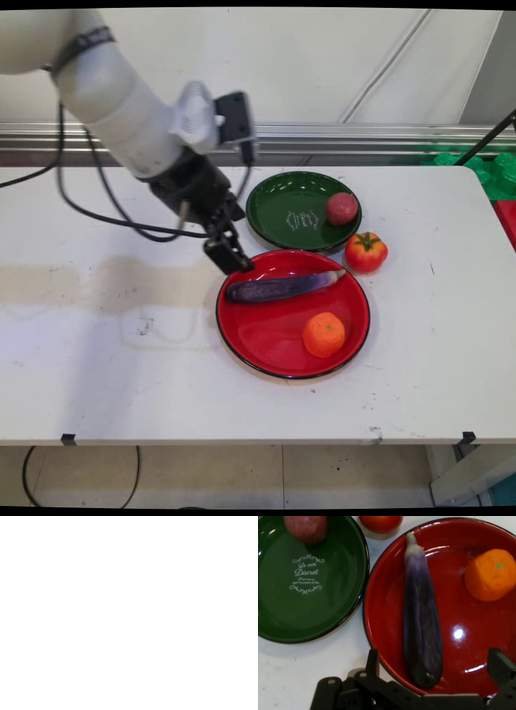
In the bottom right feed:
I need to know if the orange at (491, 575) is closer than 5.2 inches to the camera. No.
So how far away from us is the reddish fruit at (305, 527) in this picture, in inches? ~13.8 inches.
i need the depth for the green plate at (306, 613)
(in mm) ~384 millimetres.
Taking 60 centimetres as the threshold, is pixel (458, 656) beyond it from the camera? No.
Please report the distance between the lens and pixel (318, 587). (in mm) ~391 millimetres.
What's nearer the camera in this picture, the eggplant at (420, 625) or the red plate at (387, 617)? The eggplant.
